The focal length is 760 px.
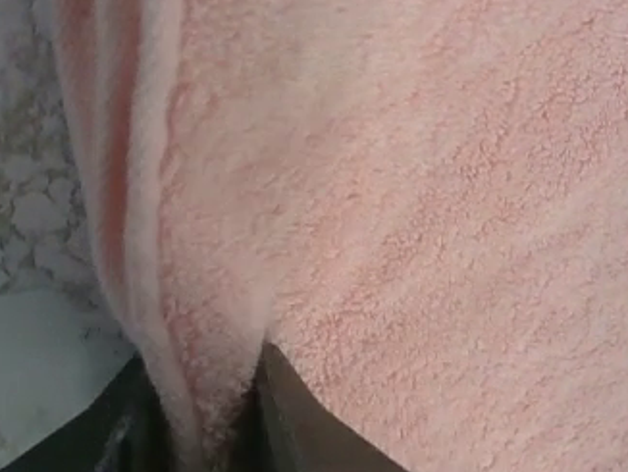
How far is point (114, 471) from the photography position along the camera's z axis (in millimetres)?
85

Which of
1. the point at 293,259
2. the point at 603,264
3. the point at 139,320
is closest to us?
the point at 139,320

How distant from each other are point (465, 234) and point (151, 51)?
84mm

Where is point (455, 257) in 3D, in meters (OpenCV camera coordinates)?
(0.029, 0.005, 0.165)

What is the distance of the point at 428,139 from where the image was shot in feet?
0.495

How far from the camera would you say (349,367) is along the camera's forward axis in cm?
15.7

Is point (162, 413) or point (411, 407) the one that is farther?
point (411, 407)

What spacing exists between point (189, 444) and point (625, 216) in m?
0.128

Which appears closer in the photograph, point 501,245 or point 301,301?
point 301,301

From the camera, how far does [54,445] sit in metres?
0.091

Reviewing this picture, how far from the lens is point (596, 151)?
7.13 inches

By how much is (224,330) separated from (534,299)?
0.091 metres

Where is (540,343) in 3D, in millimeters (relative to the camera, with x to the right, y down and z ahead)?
(55, 27, 194)

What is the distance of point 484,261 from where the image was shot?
17.1 cm

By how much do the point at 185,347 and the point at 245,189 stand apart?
28mm

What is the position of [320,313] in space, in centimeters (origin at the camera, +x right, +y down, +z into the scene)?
(0.1, 1.5, 14.7)

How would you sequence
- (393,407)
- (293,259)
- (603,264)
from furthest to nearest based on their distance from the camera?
(603,264) → (393,407) → (293,259)

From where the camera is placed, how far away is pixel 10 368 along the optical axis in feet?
0.428

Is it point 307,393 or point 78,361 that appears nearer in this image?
point 307,393

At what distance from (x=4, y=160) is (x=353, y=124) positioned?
2.39 inches

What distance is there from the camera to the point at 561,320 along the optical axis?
19.6 cm

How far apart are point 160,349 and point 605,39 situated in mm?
117

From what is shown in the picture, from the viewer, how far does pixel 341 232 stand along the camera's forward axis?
14.4 cm
